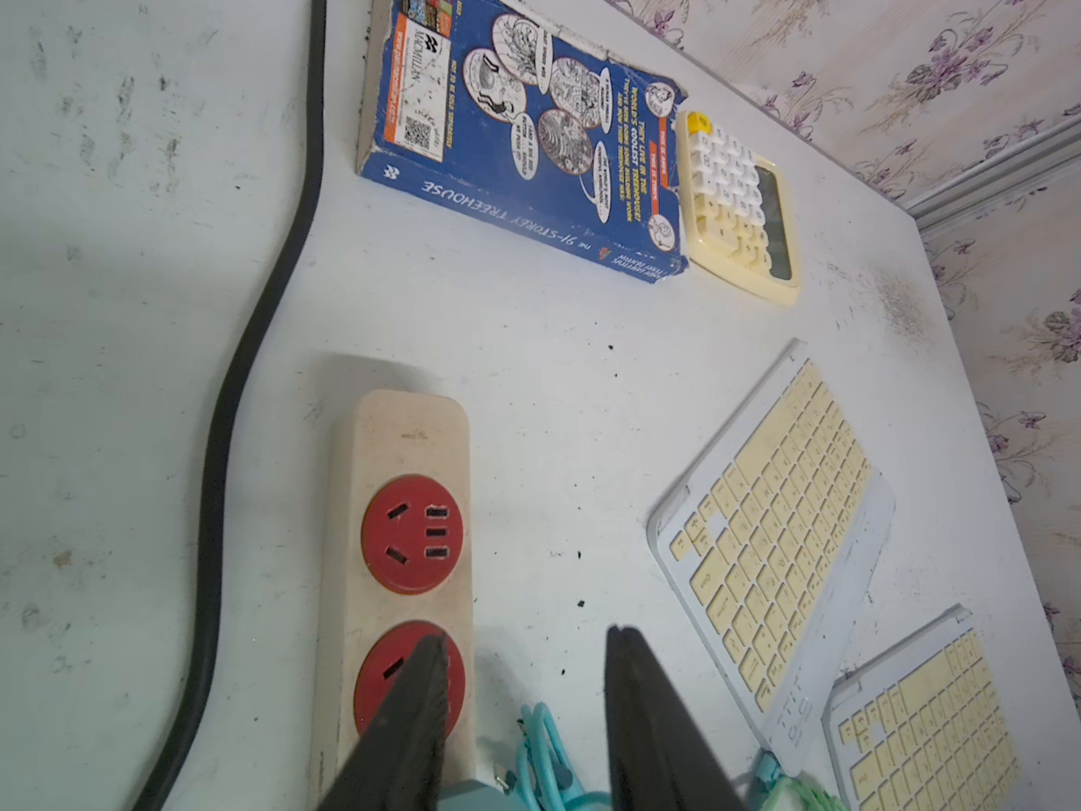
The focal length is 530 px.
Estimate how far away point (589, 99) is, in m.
0.317
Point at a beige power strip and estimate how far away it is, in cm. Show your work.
Location: (397, 582)
Opposite edges: (321, 596), (472, 596)
Span in the image = 472 - 321 = 151 px
Physical span ≈ 5.0 cm
Distance = focal length * physical span / span in the image = 530 * 5.0 / 151 = 17.5 cm
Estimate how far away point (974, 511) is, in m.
0.523
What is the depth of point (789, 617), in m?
0.315
